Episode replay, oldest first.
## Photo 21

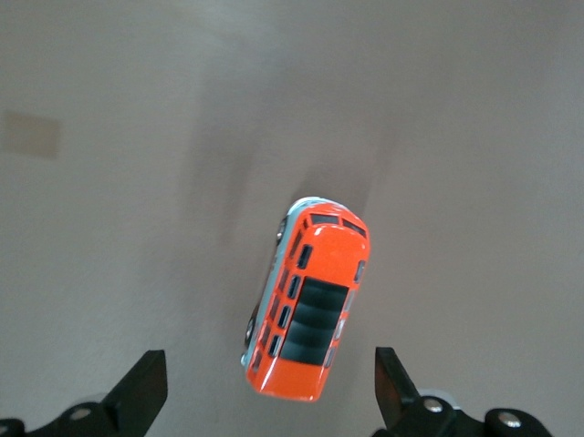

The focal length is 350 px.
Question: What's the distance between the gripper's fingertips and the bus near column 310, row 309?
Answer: roughly 39 mm

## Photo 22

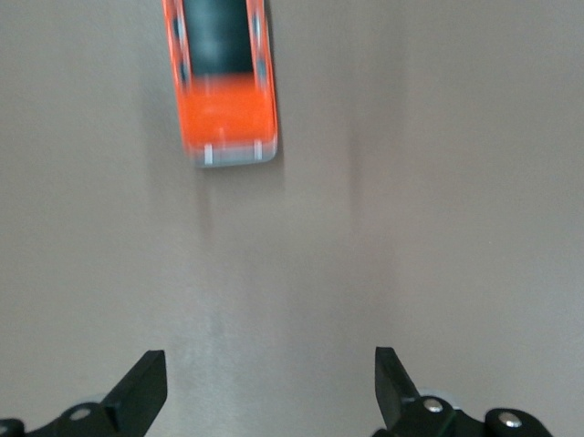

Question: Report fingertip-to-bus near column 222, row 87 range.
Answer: roughly 133 mm

